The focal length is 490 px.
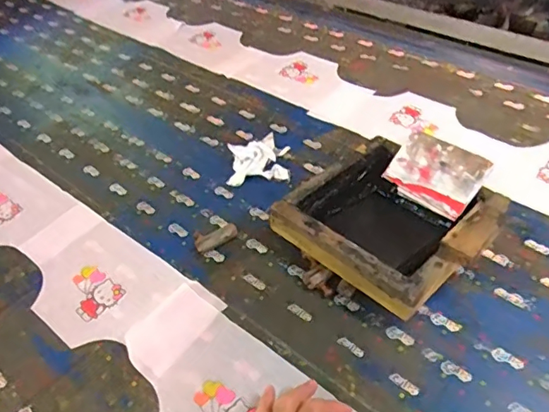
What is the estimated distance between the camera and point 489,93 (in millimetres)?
975

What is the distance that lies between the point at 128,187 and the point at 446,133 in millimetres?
566

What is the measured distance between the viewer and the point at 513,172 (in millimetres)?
800

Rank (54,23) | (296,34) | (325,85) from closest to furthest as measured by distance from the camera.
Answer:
(325,85), (296,34), (54,23)

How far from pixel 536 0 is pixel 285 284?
1.57 m

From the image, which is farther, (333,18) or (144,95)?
(333,18)

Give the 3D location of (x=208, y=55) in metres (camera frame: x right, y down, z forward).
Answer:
(-0.155, -0.352, 1.149)

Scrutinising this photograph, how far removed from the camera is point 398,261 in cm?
69.2

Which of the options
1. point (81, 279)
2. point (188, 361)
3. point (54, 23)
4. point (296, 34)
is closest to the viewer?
point (188, 361)

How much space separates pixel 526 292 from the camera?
0.65m

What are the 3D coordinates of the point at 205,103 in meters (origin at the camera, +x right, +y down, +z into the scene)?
(-0.141, -0.210, 1.005)

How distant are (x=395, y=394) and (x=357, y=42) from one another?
0.83m

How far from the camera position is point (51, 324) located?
639mm

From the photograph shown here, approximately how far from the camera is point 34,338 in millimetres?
634

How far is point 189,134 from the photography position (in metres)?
0.93

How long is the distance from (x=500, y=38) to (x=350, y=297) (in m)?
0.83

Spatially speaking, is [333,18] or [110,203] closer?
[110,203]

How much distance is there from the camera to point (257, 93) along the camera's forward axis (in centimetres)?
100.4

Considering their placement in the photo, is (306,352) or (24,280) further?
(24,280)

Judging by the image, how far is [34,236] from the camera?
2.454ft

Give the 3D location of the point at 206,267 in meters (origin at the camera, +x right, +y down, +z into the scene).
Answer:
(-0.097, 0.088, 0.699)

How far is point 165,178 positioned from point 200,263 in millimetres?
197

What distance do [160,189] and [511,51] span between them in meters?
0.87
